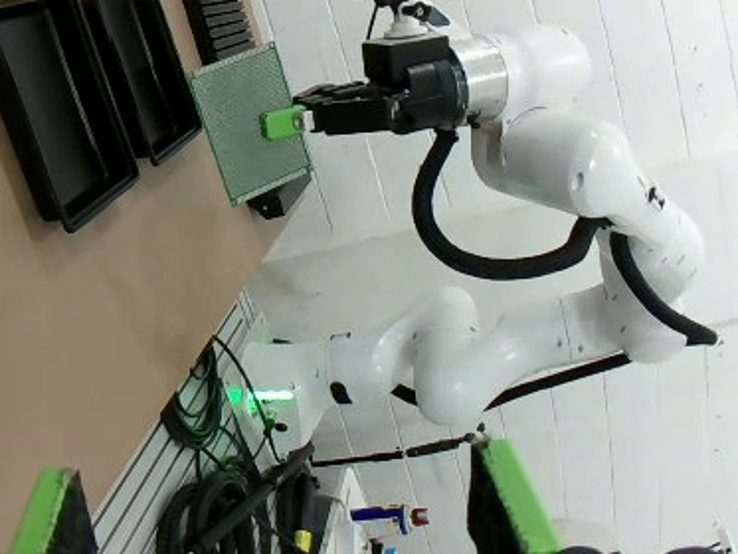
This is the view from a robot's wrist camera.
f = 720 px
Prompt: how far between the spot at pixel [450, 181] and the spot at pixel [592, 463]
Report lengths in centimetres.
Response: 125.3 centimetres

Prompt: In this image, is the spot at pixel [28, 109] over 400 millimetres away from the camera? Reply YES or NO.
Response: YES

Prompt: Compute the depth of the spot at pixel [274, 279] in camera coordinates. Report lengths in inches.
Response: 92.1 inches

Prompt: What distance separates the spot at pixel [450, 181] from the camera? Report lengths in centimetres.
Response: 215.9 centimetres

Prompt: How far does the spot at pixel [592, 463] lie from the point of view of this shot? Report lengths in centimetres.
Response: 259.2 centimetres

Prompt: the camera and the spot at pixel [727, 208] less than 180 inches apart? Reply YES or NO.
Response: YES

